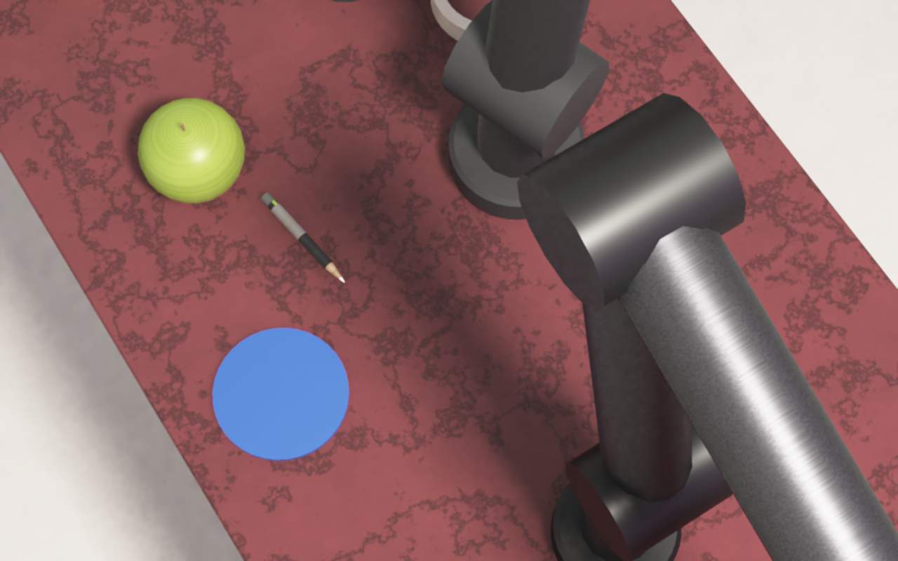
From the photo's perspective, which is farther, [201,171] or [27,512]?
[27,512]

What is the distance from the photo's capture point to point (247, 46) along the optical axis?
1237mm

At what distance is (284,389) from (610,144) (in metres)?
0.537

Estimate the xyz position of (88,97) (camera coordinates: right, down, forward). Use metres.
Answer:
(-0.294, -0.150, 1.221)

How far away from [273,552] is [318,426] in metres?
0.100

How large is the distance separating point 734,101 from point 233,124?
40.7 centimetres

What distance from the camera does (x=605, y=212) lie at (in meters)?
0.641

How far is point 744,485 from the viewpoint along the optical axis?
65.6 centimetres

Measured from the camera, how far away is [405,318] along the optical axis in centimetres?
116.0

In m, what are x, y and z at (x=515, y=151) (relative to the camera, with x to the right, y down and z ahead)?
(0.049, -0.097, 1.115)

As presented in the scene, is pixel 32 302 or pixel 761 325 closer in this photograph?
pixel 761 325

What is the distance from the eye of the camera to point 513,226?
118.7cm

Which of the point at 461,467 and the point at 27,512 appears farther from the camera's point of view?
the point at 27,512

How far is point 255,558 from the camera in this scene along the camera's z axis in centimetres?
109.8

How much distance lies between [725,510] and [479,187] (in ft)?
1.008

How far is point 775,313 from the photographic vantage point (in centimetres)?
116.5

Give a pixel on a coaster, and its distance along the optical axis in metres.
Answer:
(280, 394), 1.135 metres

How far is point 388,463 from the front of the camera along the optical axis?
1.122 metres
